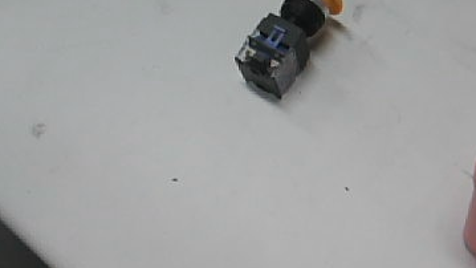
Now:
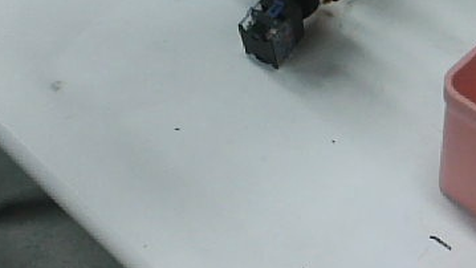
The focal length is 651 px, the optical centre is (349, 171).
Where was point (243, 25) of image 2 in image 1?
[240, 58]
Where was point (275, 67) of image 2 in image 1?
[277, 96]
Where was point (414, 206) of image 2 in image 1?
[436, 265]
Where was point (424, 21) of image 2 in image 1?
[444, 28]
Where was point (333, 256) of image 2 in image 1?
out of view
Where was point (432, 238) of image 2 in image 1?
out of view
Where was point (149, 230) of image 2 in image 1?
out of view
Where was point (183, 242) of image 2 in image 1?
out of view
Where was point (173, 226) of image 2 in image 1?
out of view
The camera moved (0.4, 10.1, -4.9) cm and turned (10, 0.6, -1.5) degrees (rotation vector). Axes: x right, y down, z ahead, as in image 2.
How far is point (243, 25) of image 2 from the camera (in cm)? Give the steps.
Same point in image 1: (240, 58)
Lens distortion: small
With the camera's turn undone = (240, 58) rotated by (-10, -0.6, 1.5) degrees = (236, 170)
Shift in y = 170 - 25 = 145 px
Pixels from centre = 170 - 171 = -1 px
Depth = (focal length × move down - pixels from centre × move ahead) / shift = (651 × 10.1 - (-1) × (-4.9)) / 145 = (6575.1 - 4.9) / 145 = 6570.2 / 145 = 45.3 cm
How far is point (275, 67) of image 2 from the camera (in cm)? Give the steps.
Same point in image 1: (277, 96)
Lens distortion: small
With the camera's turn undone = (277, 96) rotated by (-10, -0.6, 1.5) degrees = (271, 208)
Shift in y = 208 - 67 = 141 px
Pixels from centre = 208 - 171 = 37 px
Depth = (focal length × move down - pixels from centre × move ahead) / shift = (651 × 10.1 - 37 × (-4.9)) / 141 = (6575.1 - (-181.3)) / 141 = 6756.4 / 141 = 47.9 cm
